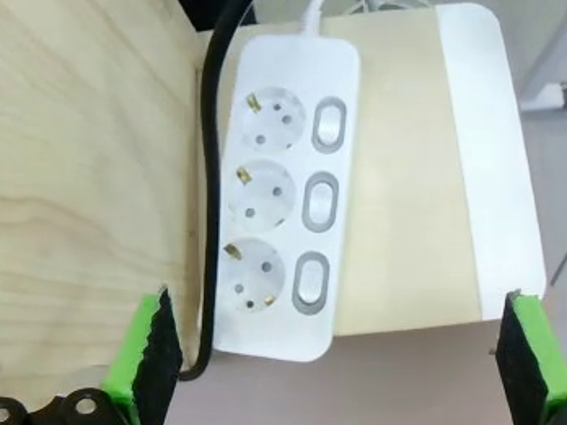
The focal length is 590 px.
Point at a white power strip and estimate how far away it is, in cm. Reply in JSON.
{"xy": [292, 109], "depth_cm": 32.4}
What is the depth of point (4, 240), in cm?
14.5
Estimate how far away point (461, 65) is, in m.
0.363
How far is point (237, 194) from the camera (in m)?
0.315
